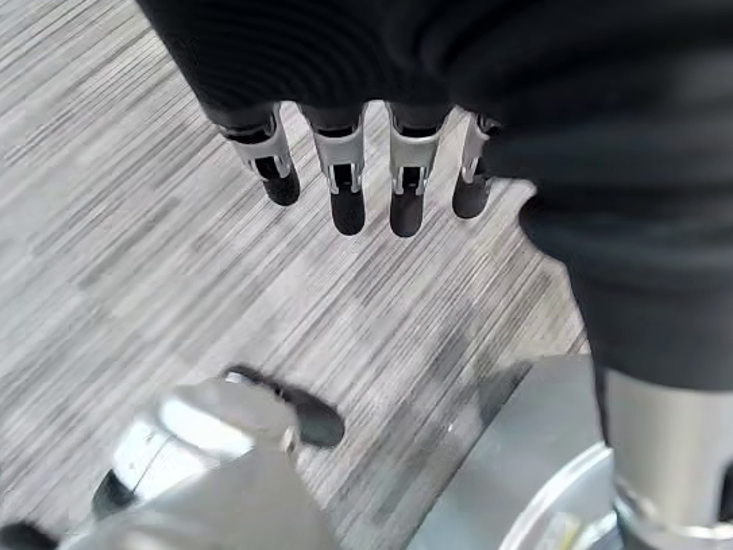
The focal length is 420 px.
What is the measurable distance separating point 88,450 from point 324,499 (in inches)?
12.28

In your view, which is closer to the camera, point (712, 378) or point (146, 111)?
point (712, 378)

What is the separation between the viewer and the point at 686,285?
5.5 centimetres

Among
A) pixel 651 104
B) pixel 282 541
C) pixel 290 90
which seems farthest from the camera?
pixel 282 541

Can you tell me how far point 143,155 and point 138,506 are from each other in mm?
593

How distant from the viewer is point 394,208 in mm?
185

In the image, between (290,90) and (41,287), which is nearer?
(290,90)

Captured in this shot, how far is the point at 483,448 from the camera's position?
58.3 centimetres

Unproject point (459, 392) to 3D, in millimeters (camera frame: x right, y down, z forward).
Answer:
(139, 176, 613)

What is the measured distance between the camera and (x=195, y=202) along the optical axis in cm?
62.2

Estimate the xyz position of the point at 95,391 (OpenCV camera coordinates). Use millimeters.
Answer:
(-356, 154, 560)

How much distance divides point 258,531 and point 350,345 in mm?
451

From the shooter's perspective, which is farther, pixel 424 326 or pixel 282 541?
pixel 424 326

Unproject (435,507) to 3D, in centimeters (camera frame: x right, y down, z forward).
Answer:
(9.8, 33.0, 57.7)

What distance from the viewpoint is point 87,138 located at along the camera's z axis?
634mm

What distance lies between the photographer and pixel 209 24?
75 millimetres

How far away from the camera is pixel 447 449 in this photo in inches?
23.44

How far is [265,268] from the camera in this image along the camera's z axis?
0.611 m

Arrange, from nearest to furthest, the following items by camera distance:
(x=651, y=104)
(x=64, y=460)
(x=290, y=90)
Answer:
(x=651, y=104) < (x=290, y=90) < (x=64, y=460)

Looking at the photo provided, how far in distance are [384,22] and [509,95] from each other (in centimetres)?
2.2

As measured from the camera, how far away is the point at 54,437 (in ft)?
1.790

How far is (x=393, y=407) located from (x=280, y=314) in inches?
8.27

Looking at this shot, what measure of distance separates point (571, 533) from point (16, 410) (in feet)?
2.188
